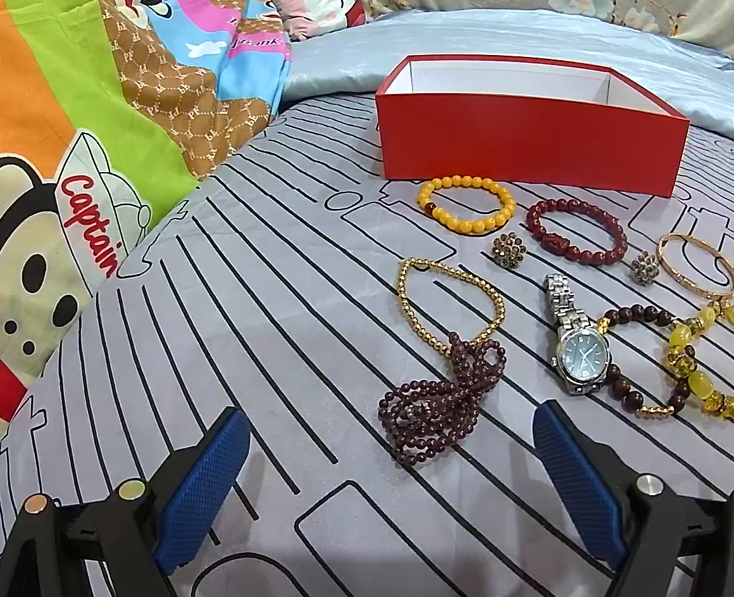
State how much farther from the camera the red box near (528, 152) is than the purple beads near (439, 393).
A: 0.087 metres B: 0.060 metres
A: 0.087 metres
State how much farther from the camera pixel (597, 284) is than pixel (217, 451).
A: 0.081 metres B: 0.298 metres C: 0.156 metres
A: 0.081 metres
State how much farther from the camera pixel (197, 11) is than pixel (178, 482).
A: 0.408 metres B: 0.103 metres C: 0.206 metres
A: 0.408 metres
State how much farther from the camera pixel (407, 352) is than pixel (235, 445).
A: 0.057 metres B: 0.034 metres
A: 0.057 metres
Depth reading at pixel (236, 94)?
A: 1.719 metres B: 0.874 metres C: 3.380 metres D: 0.444 metres
D: 0.444 metres
Distance from the red box near (528, 152) to the purple beads near (439, 393)?
A: 0.180 metres B: 0.286 metres
A: 0.180 metres
distance pixel (407, 352) and pixel (197, 11)
A: 1.902 metres B: 1.136 metres C: 3.185 metres D: 0.679 metres
D: 0.679 metres
